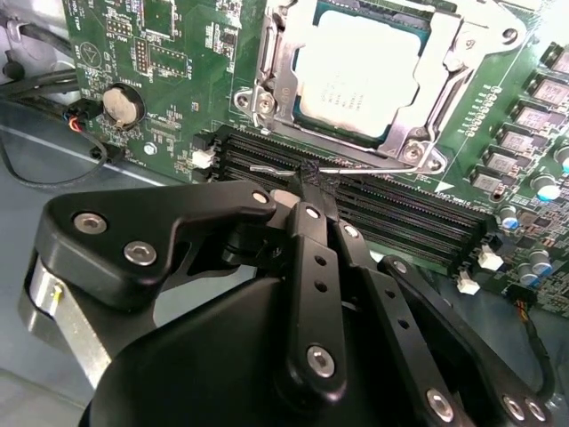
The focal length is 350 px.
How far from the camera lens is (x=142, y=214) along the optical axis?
80 mm

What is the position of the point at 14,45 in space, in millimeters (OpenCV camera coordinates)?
(-162, -100, 210)

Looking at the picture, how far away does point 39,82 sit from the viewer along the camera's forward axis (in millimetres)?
208

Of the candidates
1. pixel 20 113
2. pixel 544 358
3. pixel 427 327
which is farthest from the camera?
pixel 20 113

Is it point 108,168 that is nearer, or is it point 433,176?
point 433,176

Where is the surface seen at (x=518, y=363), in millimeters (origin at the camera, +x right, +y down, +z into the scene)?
(112, 72, 166)

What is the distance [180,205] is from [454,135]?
120 millimetres

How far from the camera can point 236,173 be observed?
0.19 metres

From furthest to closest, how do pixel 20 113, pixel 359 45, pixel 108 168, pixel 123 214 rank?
1. pixel 20 113
2. pixel 108 168
3. pixel 359 45
4. pixel 123 214

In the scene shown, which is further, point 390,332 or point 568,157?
point 568,157

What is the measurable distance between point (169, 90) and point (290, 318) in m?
0.15

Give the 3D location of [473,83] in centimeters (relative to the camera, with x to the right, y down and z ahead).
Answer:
(7.4, -5.0, 13.6)

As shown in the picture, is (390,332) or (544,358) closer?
(390,332)

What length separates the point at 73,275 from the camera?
0.07 m

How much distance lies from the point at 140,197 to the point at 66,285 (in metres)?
0.03

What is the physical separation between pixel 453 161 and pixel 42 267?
0.15 meters

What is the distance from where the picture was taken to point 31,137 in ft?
0.72

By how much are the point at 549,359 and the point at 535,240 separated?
5.5 centimetres

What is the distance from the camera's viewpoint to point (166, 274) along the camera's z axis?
2.81 inches

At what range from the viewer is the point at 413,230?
0.602 ft

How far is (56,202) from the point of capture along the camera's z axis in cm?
7.2

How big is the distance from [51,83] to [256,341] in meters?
0.22

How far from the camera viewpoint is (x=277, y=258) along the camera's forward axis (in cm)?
11.2
